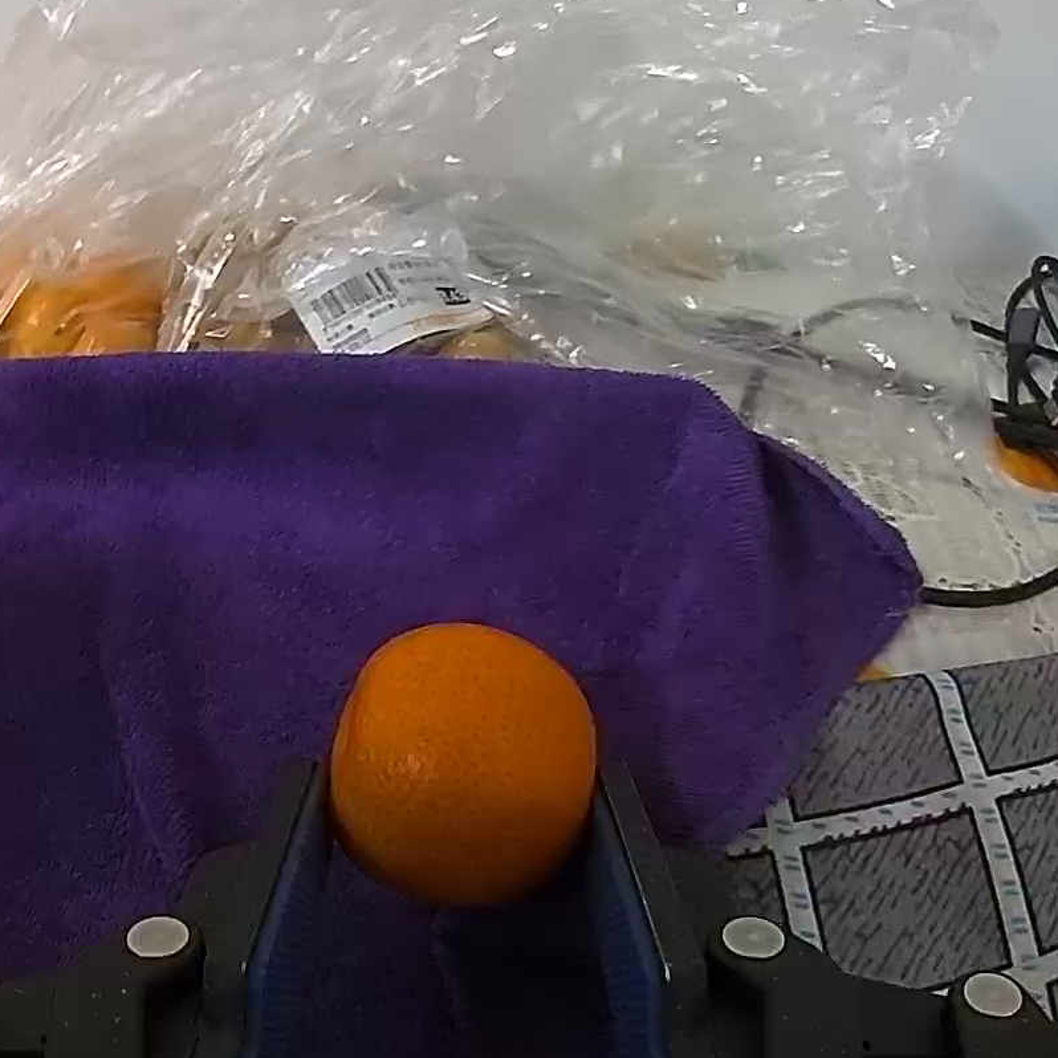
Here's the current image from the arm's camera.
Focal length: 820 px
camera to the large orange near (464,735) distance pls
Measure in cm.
Looks like 10.3 centimeters.
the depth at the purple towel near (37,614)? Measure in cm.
19.1 centimeters.
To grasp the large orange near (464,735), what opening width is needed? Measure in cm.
I'd put it at 3.5 centimeters.
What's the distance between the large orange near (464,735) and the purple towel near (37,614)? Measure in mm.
approx 140 millimeters
